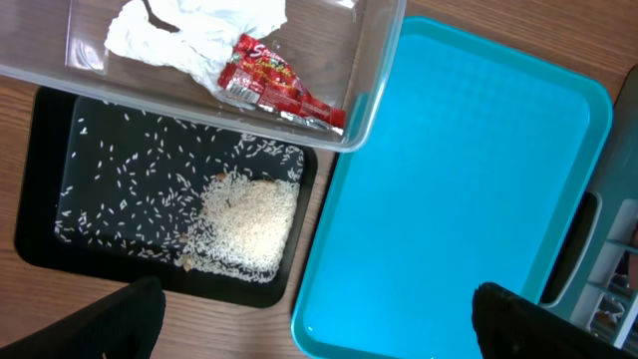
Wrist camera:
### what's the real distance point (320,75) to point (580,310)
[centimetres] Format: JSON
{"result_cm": 40.1}

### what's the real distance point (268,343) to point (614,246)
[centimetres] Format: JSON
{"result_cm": 41.4}

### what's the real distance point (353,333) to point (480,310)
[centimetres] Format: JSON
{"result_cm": 35.1}

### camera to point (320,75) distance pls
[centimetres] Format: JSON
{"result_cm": 35.1}

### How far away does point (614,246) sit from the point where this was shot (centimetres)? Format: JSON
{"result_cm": 35.7}

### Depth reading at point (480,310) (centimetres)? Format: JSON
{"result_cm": 9.2}

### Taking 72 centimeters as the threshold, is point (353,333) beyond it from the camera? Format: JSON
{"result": false}

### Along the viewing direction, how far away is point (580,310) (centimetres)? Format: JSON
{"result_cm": 37.0}

